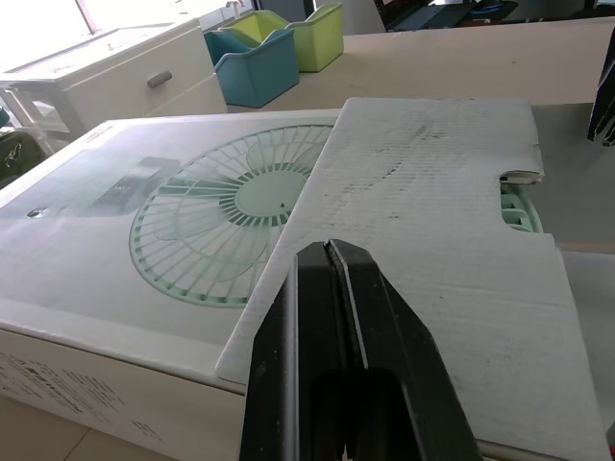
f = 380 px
Measured from the camera, the spot at (200, 94) is 0.404 metres away.
Of the two, the spot at (303, 221) and the spot at (51, 224), the farther is the spot at (51, 224).
Measured point to point, the spot at (291, 138) and the spot at (200, 94) are 0.272 metres apart.
The distance from the spot at (275, 138) to the spot at (381, 134) is 0.051 metres.
The estimated depth of the spot at (291, 138) from the camera is 0.177 metres.
The real-world distance between the spot at (382, 165) and the spot at (51, 224) is approximately 0.137 metres.
